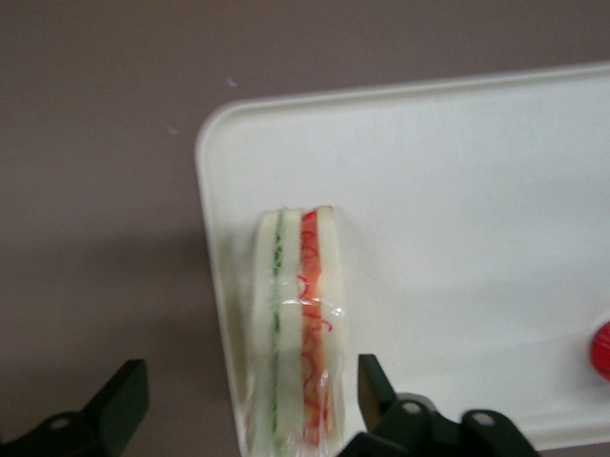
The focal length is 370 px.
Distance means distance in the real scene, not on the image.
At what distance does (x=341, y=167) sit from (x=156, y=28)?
6.02 inches

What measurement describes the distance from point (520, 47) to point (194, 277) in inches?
10.84

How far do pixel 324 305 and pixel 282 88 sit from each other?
14.7 centimetres

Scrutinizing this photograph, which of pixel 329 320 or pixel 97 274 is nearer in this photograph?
pixel 329 320

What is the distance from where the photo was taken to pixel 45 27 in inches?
9.45

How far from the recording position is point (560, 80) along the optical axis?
10.04 inches

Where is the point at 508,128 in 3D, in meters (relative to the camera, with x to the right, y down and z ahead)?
(0.140, -0.074, 0.256)

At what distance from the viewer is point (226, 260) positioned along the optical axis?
256 millimetres

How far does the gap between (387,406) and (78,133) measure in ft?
0.830

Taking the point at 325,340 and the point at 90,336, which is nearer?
the point at 325,340

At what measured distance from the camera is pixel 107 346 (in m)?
0.259

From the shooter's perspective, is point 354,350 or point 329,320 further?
point 354,350

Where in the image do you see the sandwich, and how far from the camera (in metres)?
(294,324), 0.193 metres

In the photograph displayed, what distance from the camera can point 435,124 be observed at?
0.254 meters

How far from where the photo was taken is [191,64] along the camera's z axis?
245 mm

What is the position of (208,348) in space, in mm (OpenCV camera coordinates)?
(-70, 82, 261)

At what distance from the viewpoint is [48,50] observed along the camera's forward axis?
0.241 meters

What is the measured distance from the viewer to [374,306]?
26.2 centimetres
